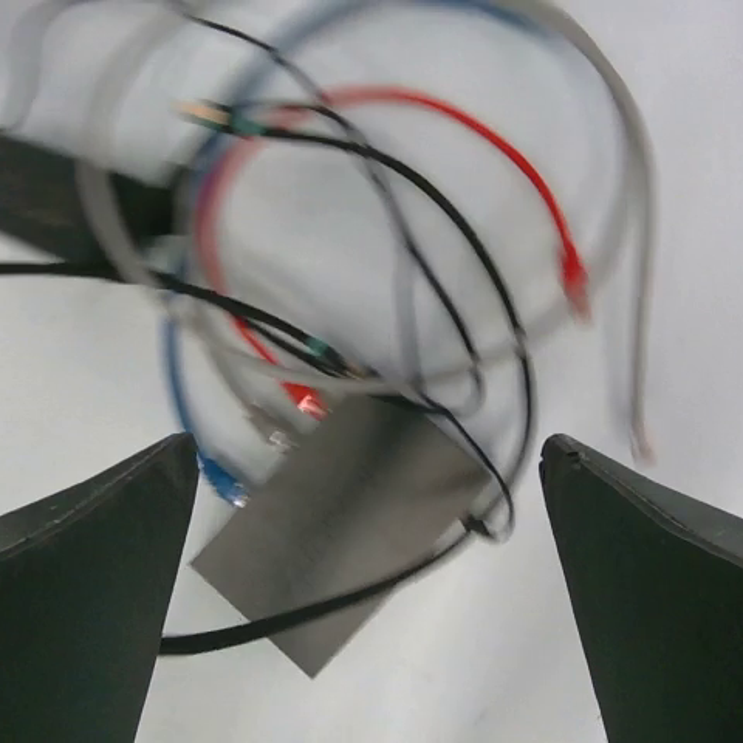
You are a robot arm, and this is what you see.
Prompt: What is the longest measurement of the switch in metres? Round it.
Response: 0.16

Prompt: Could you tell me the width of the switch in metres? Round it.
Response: 0.09

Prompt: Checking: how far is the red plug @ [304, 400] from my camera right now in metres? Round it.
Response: 0.36

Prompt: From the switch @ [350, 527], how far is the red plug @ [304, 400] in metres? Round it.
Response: 0.08

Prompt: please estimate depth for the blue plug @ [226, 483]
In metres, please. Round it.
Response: 0.36

